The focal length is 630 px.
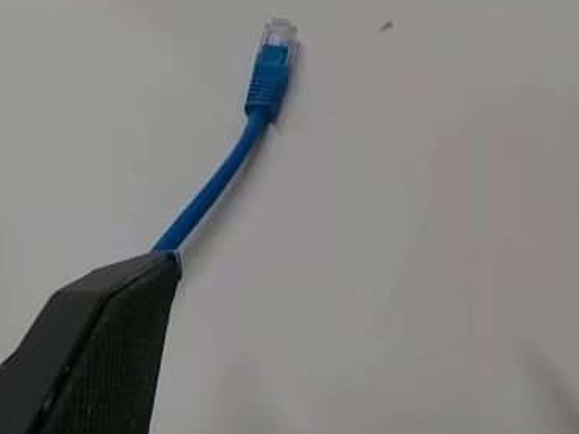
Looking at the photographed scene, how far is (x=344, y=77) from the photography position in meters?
0.22

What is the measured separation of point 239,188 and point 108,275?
0.11 metres

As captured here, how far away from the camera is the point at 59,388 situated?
0.06 m

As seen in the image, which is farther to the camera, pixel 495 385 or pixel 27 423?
pixel 495 385

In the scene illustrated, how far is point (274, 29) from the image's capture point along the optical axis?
0.22 metres

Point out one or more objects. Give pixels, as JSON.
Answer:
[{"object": "cable", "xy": [248, 126]}]

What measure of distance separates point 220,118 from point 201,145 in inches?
0.49

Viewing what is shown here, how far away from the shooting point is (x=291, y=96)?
21.3 cm

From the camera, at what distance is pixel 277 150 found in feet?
0.66

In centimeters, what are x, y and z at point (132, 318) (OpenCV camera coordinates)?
(-2.0, 1.3, 8.3)

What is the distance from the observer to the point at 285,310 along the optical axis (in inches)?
6.60

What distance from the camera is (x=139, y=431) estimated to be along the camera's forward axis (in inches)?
3.36

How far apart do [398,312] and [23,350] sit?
0.12 m

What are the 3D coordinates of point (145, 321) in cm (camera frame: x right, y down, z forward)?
(-2.0, 1.4, 8.8)

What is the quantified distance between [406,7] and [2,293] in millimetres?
171

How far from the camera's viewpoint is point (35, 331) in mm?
72
